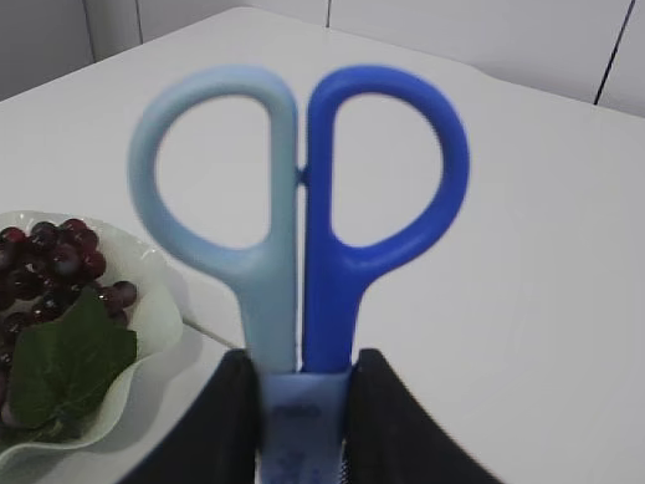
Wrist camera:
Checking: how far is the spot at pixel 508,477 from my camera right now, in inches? About 13.8in.
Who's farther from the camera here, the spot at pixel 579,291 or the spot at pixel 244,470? The spot at pixel 579,291.
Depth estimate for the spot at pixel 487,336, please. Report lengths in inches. About 17.2in.
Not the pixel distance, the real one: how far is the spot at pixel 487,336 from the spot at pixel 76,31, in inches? About 36.6in.
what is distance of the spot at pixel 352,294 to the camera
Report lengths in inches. About 4.2in.
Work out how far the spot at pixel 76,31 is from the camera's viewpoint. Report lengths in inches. About 41.5in.
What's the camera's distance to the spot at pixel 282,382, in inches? About 4.3in.
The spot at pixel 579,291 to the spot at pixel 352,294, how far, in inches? About 16.7in.
